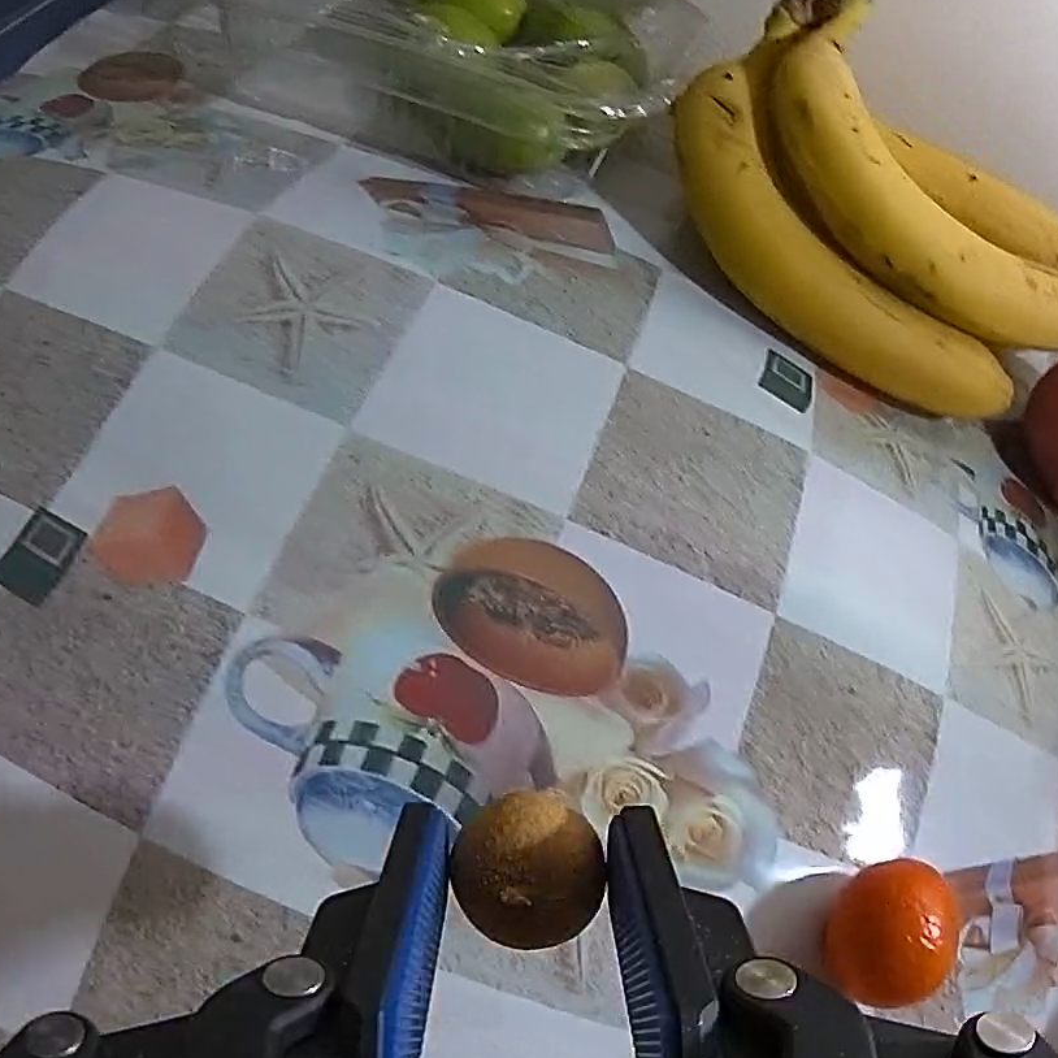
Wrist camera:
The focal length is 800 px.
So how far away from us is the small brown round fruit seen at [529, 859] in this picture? It's 5 in away.
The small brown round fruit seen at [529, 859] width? I'd estimate 1 in.
